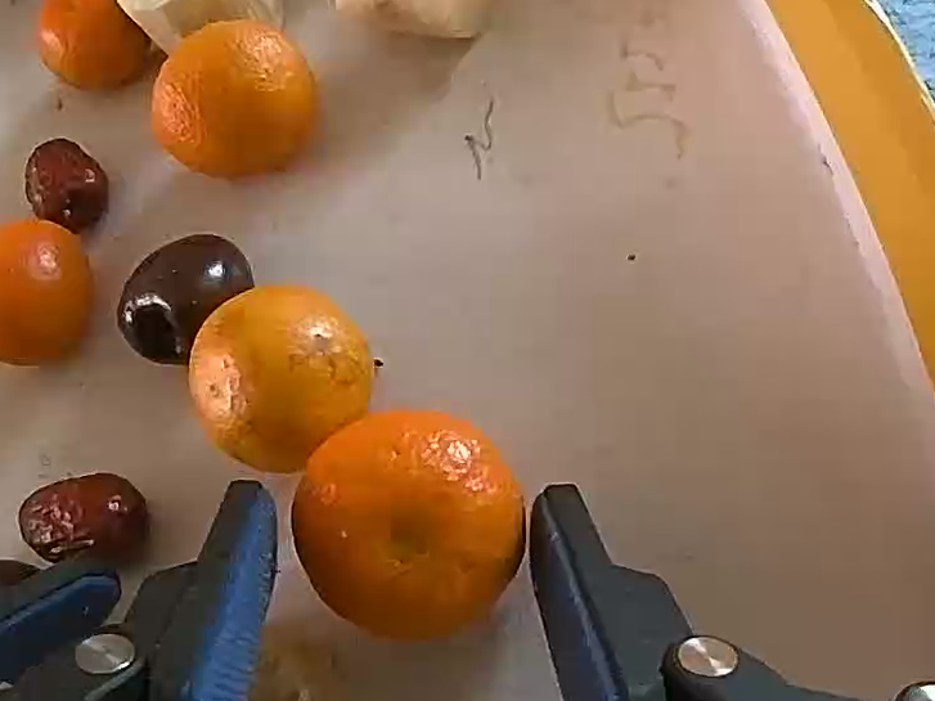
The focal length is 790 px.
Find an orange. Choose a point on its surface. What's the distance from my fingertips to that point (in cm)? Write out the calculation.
Where the fingertips would meet: pixel (402, 516), depth ≈ 12.9 cm
Orange: pixel (410, 531), depth ≈ 11.0 cm
Forward = object depth − fingertip depth = 11.0 − 12.9 = -1.9 cm
Right of the fingertips ≈ 0.1 cm
Down from the fingertips ≈ -0.3 cm
Distance = √(forward² + right² + down²) = √((-1.9)² + 0.1² + (-0.3)²) = 1.9 cm
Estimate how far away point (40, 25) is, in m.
0.20
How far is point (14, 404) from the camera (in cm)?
18.0
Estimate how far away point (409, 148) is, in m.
0.17
